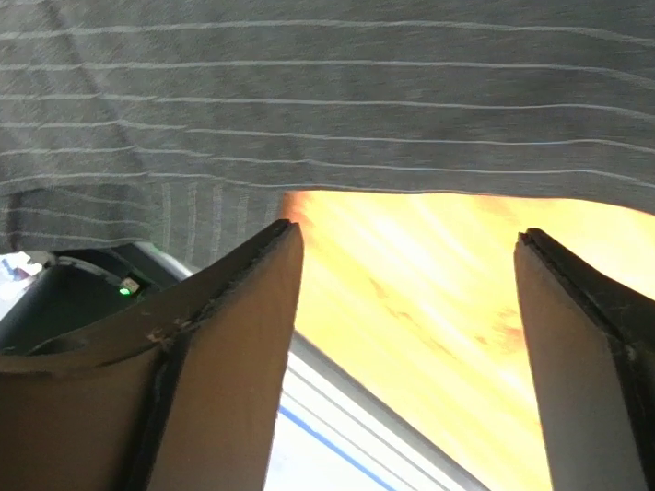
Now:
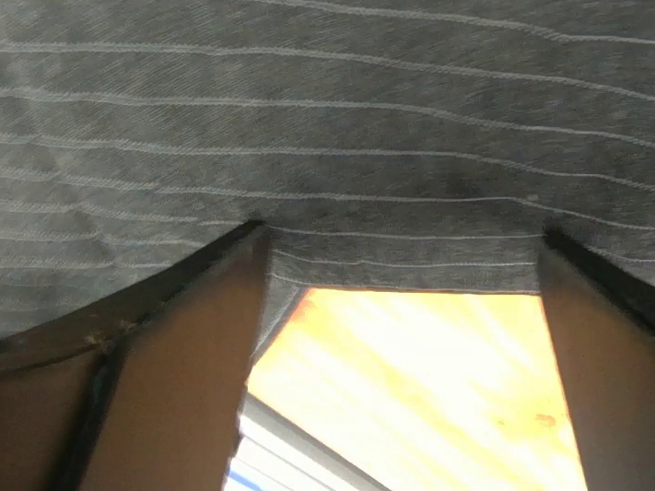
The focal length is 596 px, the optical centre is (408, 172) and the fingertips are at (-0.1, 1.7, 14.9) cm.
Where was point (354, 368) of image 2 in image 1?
[346, 282]
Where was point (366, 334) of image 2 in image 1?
[344, 242]
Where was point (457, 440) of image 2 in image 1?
[452, 364]
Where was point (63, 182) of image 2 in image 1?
[102, 100]
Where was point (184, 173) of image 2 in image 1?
[169, 84]
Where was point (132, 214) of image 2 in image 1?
[146, 124]
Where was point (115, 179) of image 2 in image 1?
[131, 94]
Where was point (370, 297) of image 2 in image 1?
[327, 195]
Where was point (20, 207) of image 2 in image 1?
[80, 123]
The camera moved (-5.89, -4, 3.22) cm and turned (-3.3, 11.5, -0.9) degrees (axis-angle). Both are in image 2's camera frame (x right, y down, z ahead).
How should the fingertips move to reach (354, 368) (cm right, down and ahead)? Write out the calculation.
Same point in image 1: (346, 282)
Lens distortion: small
Corrected for the turn = (346, 282) rotated by (3.3, -11.5, 0.9) degrees = (220, 249)
Shift in x = 220 - 354 = -134 px
Pixels from centre = 220 - 408 = -188 px
Depth = (focal length * move right - pixels from centre * move ahead) / shift = (596 * (-5.89) - (-188) * 3.22) / (-134) = (-3510.44 - (-605.36)) / (-134) = -2905.08 / (-134) = 21.7 cm
Right of the camera = (x - centre x) * depth / focal length = (354 - 408) * 21.7 / 596 = -2.0 cm
Down from the camera = (y - centre y) * depth / focal length = (368 - 172) * 21.7 / 596 = 7.1 cm
From the fingertips = (right, down, depth) - fingertips = (-2.0, 7.1, 21.7) - (-0.1, 1.7, 14.9) = (-1.9, 5.4, 6.8) cm
Would the fingertips close on that exact spot? no
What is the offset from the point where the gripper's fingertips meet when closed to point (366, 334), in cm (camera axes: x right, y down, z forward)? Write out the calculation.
Same point in image 1: (344, 242)
Lens distortion: small
Corrected for the turn = (344, 242) rotated by (3.3, -11.5, 0.9) degrees = (218, 208)
Shift in x = 218 - 366 = -148 px
Pixels from centre = 218 - 408 = -190 px
Depth = (focal length * move right - pixels from centre * move ahead) / shift = (596 * (-5.89) - (-190) * 3.22) / (-148) = (-3510.44 - (-611.8)) / (-148) = -2898.64 / (-148) = 19.6 cm
Right of the camera = (x - centre x) * depth / focal length = (366 - 408) * 19.6 / 596 = -1.4 cm
Down from the camera = (y - centre y) * depth / focal length = (334 - 172) * 19.6 / 596 = 5.3 cm
From the fingertips = (right, down, depth) - fingertips = (-1.4, 5.3, 19.6) - (-0.1, 1.7, 14.9) = (-1.3, 3.6, 4.7) cm
Would the fingertips close on that exact spot? no
